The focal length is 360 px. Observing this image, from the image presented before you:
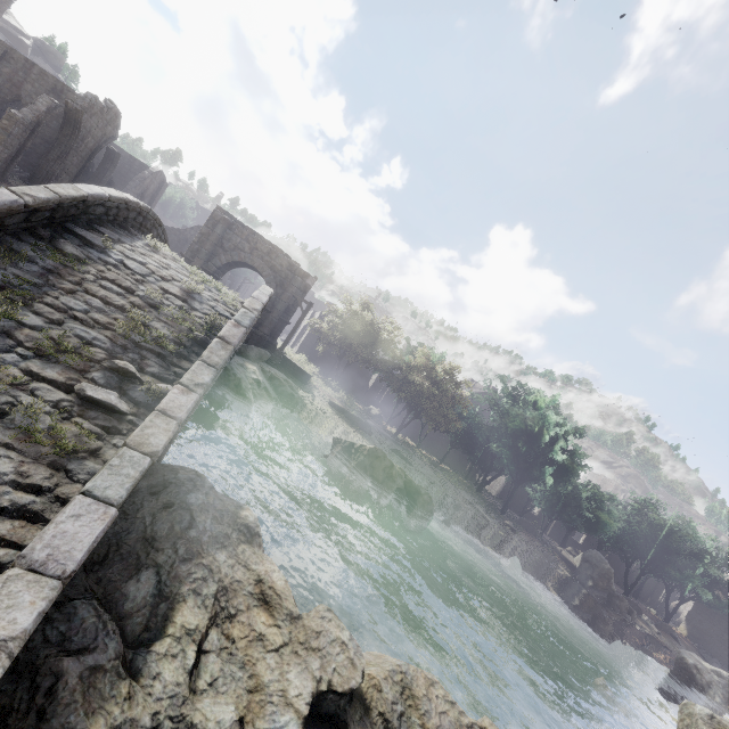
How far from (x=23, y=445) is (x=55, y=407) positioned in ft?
2.17

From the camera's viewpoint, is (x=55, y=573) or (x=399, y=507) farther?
(x=399, y=507)

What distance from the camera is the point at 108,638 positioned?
9.75ft

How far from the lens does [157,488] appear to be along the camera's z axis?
15.5ft

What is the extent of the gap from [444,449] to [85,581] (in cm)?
4968

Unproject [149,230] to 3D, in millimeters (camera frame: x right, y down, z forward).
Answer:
(-6167, -3844, 10469)

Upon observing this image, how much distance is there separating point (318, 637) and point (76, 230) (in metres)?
7.90

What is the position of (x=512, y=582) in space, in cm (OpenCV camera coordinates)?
(859, 1270, 2122)

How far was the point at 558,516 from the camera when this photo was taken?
37969mm

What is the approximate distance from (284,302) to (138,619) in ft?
72.0

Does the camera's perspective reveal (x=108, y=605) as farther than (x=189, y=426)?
No

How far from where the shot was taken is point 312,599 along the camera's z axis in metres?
7.50

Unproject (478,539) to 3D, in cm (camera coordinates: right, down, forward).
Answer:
(762, 1164, 2427)

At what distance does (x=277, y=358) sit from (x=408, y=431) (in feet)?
95.3

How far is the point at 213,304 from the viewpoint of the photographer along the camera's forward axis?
321 inches

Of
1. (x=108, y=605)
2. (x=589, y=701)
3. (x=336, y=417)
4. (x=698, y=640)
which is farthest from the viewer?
(x=698, y=640)

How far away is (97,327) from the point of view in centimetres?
559

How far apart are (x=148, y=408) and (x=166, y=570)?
7.47ft

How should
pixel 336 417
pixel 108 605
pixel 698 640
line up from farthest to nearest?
pixel 698 640 > pixel 336 417 > pixel 108 605

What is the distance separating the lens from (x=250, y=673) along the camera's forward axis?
11.3 feet

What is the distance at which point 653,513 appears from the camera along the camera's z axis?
41125 mm

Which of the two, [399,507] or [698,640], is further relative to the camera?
[698,640]

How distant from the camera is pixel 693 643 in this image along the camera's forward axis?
144 ft
